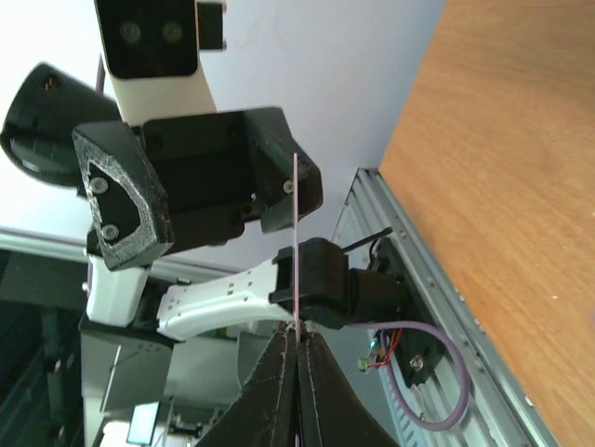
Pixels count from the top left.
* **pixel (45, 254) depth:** 0.715 m
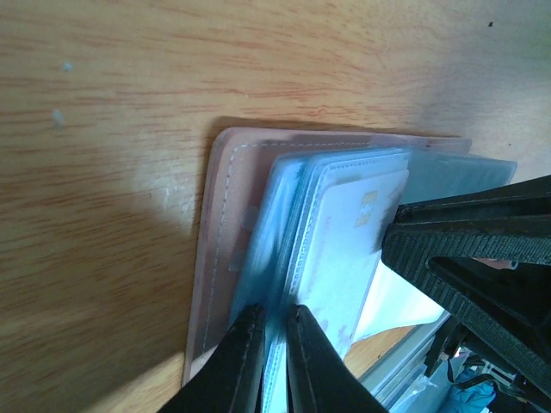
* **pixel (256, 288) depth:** 0.087 m
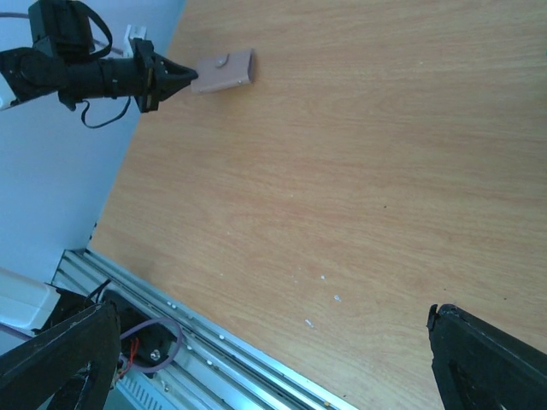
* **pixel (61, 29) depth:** 0.445 m
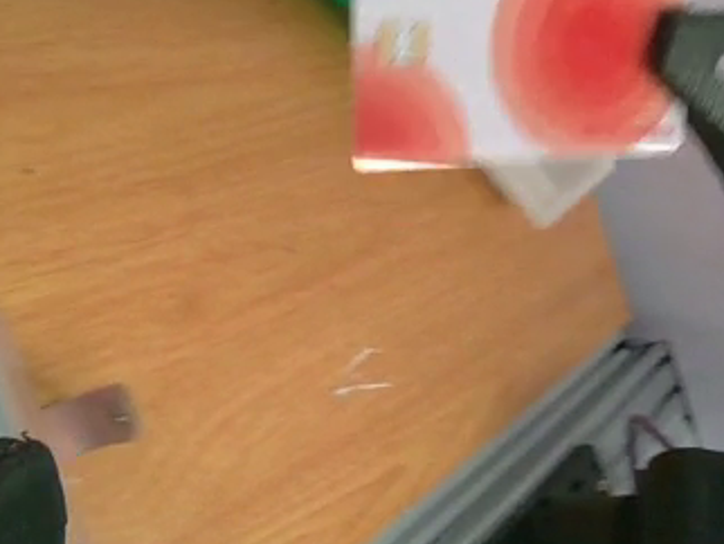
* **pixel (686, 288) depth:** 0.775 m
